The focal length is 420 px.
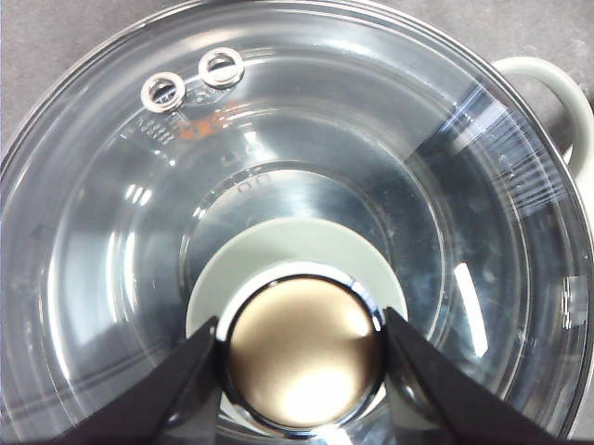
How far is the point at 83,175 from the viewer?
0.569 ft

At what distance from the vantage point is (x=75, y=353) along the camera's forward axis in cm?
17.9

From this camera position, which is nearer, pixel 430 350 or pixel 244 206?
pixel 430 350

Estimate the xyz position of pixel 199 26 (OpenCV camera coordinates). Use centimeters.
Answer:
(-4.1, -7.4, 16.0)

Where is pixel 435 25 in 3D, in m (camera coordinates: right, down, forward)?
(0.093, -0.144, 0.311)

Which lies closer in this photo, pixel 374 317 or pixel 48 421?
pixel 374 317

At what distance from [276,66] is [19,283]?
13.3cm

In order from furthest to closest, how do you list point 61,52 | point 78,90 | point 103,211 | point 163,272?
point 61,52 → point 163,272 → point 103,211 → point 78,90

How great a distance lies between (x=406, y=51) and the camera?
168mm

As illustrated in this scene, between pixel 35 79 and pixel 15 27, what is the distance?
0.039m

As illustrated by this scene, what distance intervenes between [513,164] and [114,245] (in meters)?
0.182

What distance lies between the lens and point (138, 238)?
21.2cm

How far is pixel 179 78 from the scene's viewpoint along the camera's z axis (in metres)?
0.166

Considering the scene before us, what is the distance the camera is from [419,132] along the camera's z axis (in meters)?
0.198

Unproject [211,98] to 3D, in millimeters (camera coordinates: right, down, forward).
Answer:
(-41, -51, 176)

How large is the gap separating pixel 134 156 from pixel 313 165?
0.101 m

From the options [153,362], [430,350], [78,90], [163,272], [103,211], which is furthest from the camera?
[163,272]

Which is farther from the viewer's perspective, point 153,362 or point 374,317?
point 153,362

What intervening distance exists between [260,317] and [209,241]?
16.8 cm

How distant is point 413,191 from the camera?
0.797 feet

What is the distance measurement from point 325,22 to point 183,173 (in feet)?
0.327

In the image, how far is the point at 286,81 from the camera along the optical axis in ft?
0.591

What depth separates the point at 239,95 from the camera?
0.591 ft
